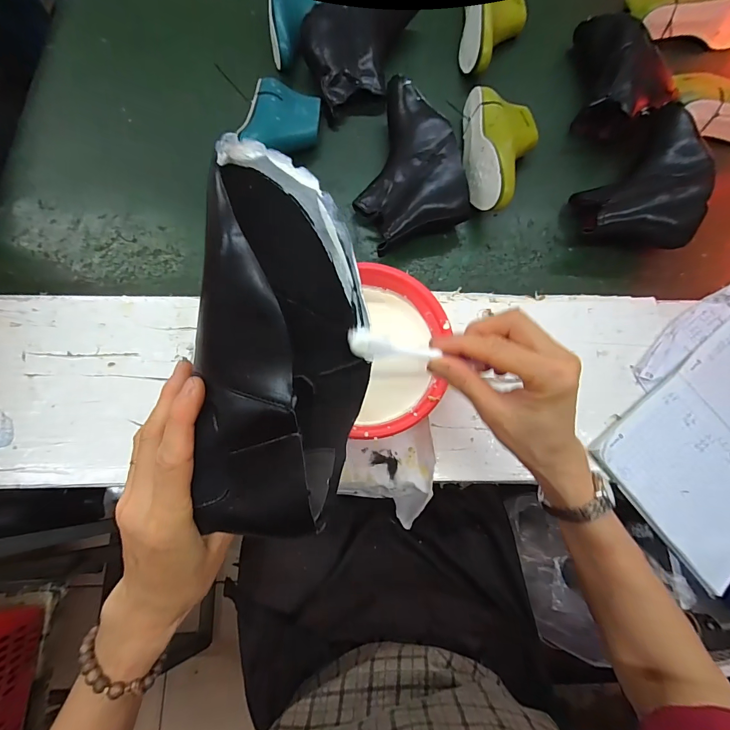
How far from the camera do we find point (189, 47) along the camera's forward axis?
0.66 meters

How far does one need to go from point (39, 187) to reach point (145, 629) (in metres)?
0.66

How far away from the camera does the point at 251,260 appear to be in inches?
7.35

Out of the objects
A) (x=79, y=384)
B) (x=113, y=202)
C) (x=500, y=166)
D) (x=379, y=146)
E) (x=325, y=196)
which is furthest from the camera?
(x=379, y=146)

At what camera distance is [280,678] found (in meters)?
0.38

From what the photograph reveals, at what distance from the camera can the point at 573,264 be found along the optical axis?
1.822 ft

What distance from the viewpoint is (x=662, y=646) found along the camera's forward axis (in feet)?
0.91

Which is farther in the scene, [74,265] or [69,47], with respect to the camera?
[69,47]

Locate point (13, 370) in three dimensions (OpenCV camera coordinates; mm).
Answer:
(-422, 7, 434)

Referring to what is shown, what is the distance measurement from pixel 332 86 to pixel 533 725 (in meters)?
0.79

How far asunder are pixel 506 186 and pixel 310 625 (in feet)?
1.94

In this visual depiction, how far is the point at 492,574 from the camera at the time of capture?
17.31 inches

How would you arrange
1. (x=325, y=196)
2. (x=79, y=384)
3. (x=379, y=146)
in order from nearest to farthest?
(x=325, y=196)
(x=79, y=384)
(x=379, y=146)

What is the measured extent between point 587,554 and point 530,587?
0.33 m

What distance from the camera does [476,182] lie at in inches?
21.25

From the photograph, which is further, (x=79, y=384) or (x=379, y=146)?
(x=379, y=146)

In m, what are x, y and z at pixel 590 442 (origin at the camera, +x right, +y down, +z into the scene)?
(0.277, 0.095, 0.448)

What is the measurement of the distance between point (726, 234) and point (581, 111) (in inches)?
12.01

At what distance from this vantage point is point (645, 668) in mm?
288

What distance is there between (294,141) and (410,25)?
34.0 cm

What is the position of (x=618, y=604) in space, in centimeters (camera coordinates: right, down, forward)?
(19.9, 18.8, 28.6)

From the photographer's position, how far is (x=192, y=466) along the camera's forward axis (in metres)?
0.22
